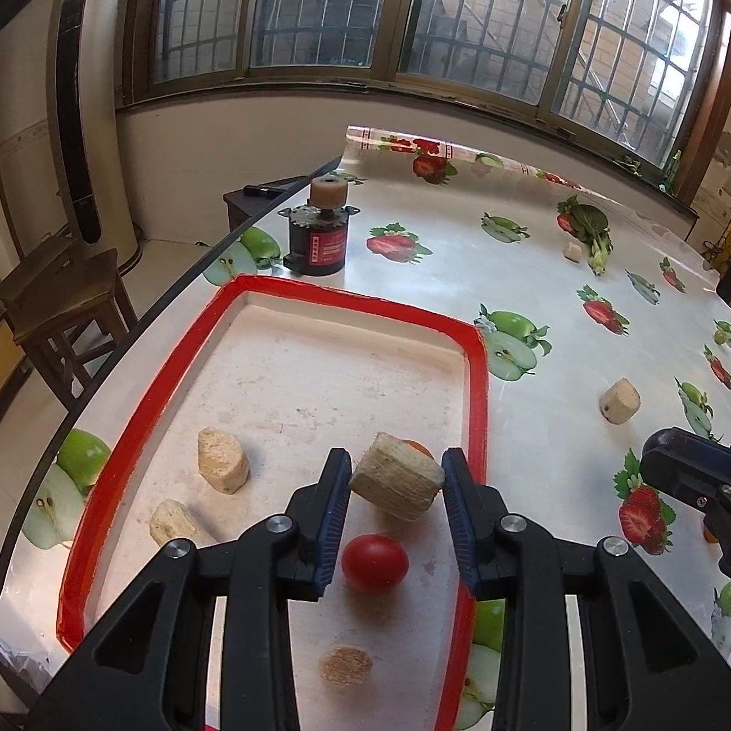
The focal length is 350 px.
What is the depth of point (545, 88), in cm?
90.0
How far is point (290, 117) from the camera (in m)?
1.08
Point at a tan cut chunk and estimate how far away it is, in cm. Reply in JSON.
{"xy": [619, 402], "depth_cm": 24.3}
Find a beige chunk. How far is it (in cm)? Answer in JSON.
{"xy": [398, 478], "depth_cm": 10.6}
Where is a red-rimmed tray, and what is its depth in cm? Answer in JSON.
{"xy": [113, 491], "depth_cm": 14.1}
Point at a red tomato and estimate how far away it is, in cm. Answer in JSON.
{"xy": [373, 562], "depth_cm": 14.5}
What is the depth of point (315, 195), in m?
0.27
